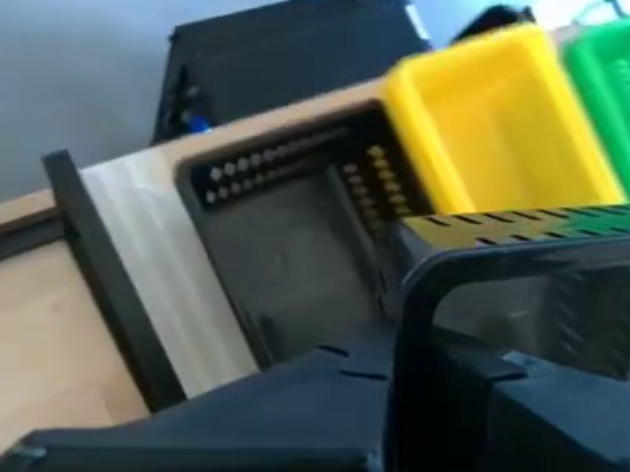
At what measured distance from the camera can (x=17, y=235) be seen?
1.256 ft

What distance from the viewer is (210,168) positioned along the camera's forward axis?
0.905ft

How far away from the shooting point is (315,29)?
93.0 cm

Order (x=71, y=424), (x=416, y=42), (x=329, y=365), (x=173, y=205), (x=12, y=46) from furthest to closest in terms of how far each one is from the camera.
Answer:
(x=12, y=46)
(x=416, y=42)
(x=71, y=424)
(x=173, y=205)
(x=329, y=365)

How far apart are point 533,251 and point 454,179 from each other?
0.21 meters

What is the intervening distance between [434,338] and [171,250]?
226mm

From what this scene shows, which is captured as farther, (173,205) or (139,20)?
(139,20)

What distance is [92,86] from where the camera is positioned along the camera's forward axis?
1226 millimetres

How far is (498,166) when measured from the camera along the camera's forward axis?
1.235 feet

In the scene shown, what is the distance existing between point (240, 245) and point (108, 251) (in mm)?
74

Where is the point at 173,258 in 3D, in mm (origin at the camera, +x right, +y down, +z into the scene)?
(-74, 12, 291)

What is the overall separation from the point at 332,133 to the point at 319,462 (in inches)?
10.73

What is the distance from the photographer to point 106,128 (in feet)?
3.98

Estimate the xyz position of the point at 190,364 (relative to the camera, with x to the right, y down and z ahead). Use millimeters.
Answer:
(-64, 67, 283)

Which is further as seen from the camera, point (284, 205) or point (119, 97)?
point (119, 97)

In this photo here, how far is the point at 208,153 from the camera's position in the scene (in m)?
0.27

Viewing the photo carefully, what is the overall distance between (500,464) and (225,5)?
1.50 meters

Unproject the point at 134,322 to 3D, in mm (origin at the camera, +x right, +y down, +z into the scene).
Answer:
(-81, 39, 249)

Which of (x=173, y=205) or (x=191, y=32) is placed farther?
(x=191, y=32)

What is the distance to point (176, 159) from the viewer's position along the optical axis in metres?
0.30

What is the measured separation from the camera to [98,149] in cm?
119.4

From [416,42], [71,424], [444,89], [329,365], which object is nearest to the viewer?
[329,365]

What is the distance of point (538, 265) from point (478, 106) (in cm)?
30.8
